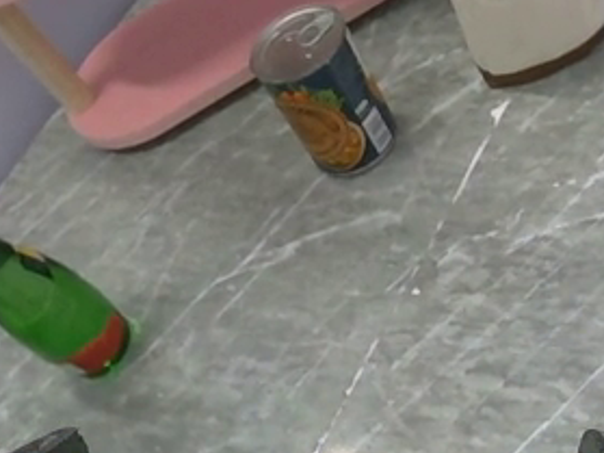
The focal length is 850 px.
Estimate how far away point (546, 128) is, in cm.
61.7
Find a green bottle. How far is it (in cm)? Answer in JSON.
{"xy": [29, 291], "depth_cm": 60.0}
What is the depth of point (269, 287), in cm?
65.1
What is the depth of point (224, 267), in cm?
68.1
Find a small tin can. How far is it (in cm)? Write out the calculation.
Position in the image: (308, 68)
Edge pixels: (284, 18), (362, 171)
Span in pixels = √((362 - 284)² + (171 - 18)²) = 172 px
Actual span ≈ 12.4 cm
Depth = focal length · actual span / span in pixels = 850 · 12.4 / 172 = 61.3 cm
